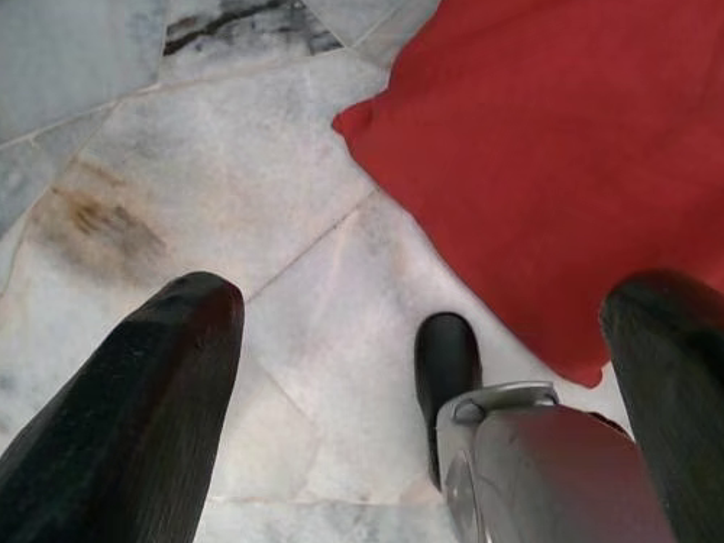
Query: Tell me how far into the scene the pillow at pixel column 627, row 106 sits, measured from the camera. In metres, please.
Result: 0.356
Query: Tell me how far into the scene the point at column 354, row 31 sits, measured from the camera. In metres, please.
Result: 0.644
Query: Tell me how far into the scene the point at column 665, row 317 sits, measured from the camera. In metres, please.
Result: 0.081
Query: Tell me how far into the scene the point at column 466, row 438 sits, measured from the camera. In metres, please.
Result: 0.360
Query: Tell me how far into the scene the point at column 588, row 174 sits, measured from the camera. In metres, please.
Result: 0.407
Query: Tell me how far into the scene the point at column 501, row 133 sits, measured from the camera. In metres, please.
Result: 0.449
